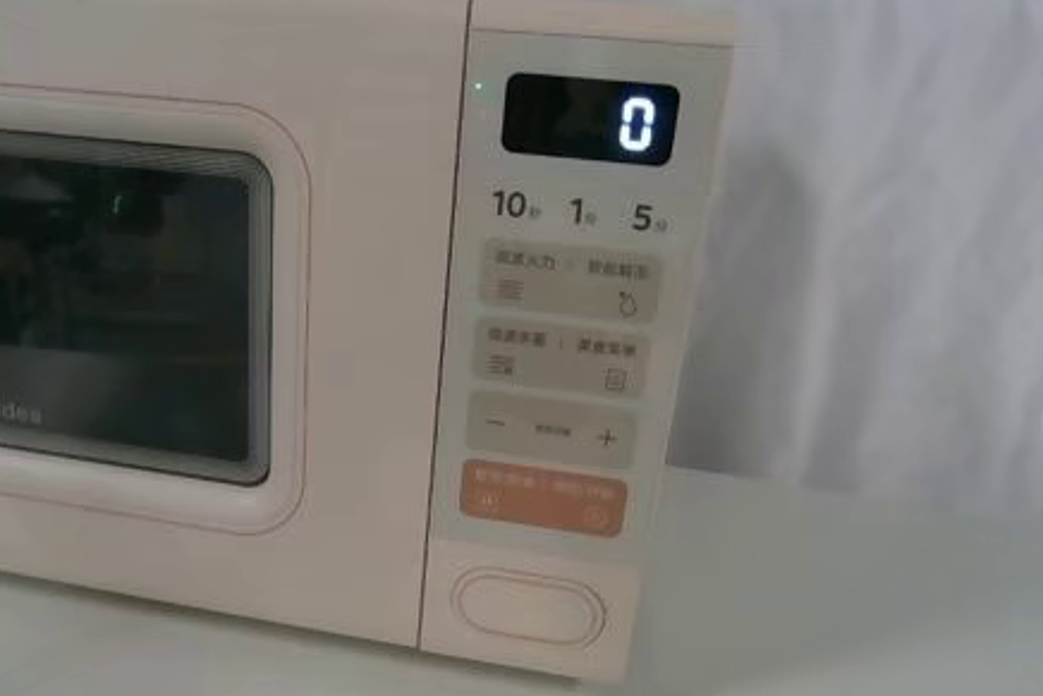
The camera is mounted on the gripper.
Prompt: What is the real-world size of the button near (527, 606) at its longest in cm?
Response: 5.7 cm

